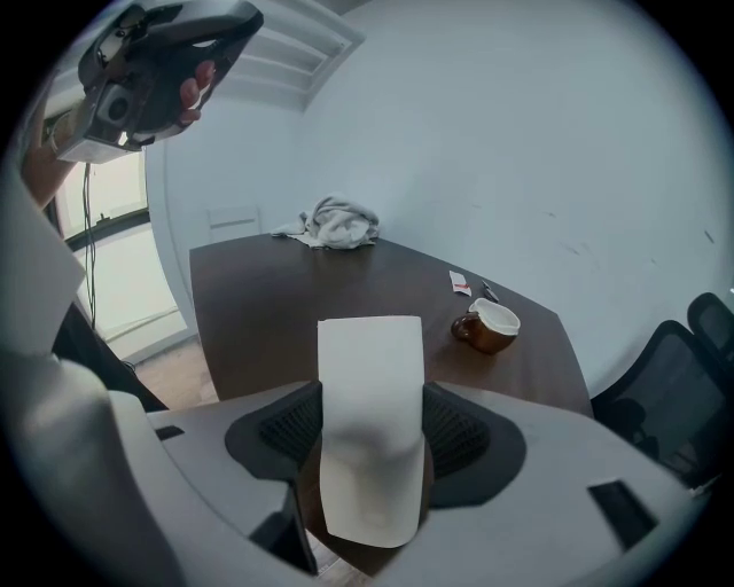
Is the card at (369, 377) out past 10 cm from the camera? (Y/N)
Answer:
N
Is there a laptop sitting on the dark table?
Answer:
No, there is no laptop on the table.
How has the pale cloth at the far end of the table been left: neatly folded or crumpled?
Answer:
Crumpled in a heap
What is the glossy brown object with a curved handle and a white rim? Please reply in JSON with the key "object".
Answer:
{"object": "mug"}
